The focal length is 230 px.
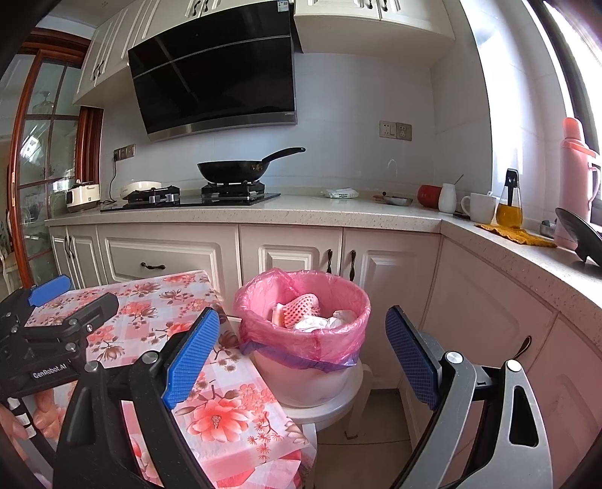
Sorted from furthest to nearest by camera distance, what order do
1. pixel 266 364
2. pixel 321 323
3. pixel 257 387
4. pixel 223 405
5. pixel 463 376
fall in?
pixel 321 323 > pixel 266 364 > pixel 257 387 > pixel 223 405 > pixel 463 376

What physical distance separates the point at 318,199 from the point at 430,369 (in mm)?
872

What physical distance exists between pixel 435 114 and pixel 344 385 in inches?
51.27

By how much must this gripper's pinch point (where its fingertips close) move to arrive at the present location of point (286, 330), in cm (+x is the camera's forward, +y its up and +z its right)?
(19.6, -8.2, -2.4)

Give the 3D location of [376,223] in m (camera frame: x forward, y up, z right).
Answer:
(0.584, 0.065, 0.192)

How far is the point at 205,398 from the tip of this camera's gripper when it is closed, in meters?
0.262

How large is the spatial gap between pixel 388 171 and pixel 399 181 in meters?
0.079

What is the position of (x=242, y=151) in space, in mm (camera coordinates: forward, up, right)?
(1137, 523, -324)

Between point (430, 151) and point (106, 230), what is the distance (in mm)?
1609

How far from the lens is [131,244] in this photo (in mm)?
733

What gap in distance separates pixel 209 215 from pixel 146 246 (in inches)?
13.28

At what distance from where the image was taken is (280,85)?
0.864 meters

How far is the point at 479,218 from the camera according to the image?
55.7cm

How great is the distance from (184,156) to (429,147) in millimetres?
1383

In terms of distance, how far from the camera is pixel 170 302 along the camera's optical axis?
1.639 ft

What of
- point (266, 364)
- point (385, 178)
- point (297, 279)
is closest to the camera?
point (266, 364)

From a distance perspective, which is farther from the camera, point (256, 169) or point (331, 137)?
point (331, 137)

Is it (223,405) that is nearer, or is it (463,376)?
(463,376)

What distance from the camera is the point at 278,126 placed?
3.562 feet

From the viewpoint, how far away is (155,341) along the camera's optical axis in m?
0.357

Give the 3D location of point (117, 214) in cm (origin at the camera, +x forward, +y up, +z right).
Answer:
(67.3, 12.9, -70.8)

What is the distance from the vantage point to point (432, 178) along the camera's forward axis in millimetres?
1065

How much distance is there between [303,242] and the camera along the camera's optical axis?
64.8 centimetres

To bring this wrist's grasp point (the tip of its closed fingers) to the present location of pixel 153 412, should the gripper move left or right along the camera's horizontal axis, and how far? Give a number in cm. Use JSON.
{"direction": "left", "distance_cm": 4.7}

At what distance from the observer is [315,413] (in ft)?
1.263

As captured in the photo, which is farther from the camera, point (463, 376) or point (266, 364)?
point (266, 364)

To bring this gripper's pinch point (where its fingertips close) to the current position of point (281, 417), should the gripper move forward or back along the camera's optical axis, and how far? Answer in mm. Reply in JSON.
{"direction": "forward", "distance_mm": 116}
